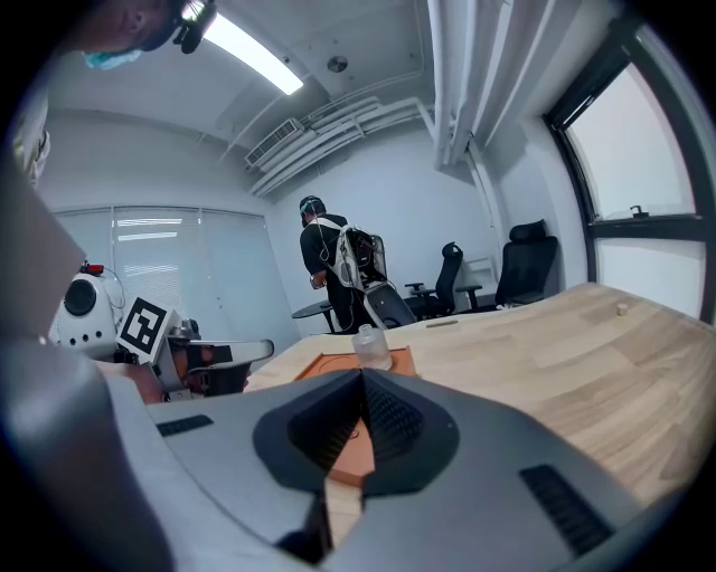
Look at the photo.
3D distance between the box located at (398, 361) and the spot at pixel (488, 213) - 1.9 m
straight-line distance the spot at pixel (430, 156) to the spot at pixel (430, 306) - 1.9 m
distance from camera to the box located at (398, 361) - 0.3 m
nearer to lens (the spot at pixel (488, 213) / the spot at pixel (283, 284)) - The spot at pixel (488, 213)
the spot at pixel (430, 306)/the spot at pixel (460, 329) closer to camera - The spot at pixel (460, 329)
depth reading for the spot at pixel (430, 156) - 1.8 m
